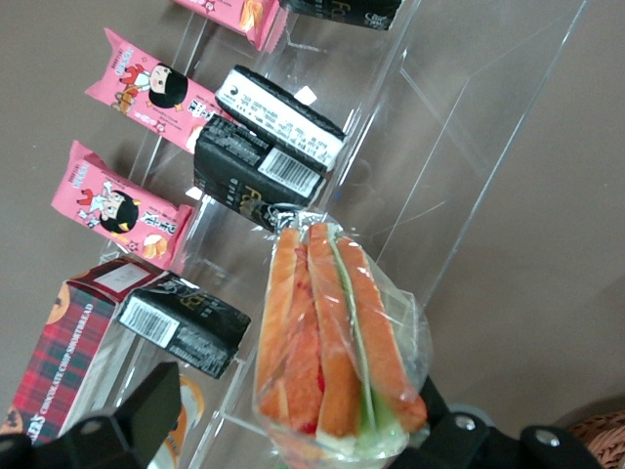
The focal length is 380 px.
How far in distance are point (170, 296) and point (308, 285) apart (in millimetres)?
121

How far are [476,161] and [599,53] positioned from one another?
0.137 meters

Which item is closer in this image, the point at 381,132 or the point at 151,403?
the point at 151,403

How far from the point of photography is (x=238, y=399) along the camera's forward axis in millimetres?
237

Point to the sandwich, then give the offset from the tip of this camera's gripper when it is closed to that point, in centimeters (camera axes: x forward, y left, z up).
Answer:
(332, 342), offset (-2.9, -1.5, 1.7)

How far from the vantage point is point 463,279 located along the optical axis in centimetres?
36.1

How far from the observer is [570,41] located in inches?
12.84

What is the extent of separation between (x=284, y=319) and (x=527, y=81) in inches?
12.76

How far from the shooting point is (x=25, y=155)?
0.360m

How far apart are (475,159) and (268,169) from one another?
220 mm

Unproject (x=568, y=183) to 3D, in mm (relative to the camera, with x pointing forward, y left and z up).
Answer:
(344, -232, 48)

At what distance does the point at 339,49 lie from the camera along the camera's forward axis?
33.4 centimetres

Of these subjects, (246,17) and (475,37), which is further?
(475,37)

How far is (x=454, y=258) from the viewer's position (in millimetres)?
359

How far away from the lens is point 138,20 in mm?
338

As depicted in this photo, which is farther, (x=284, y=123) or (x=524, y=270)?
(x=524, y=270)

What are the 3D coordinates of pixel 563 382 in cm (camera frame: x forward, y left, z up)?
(37.1, -24.6, -14.7)

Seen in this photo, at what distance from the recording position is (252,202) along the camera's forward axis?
0.740 feet
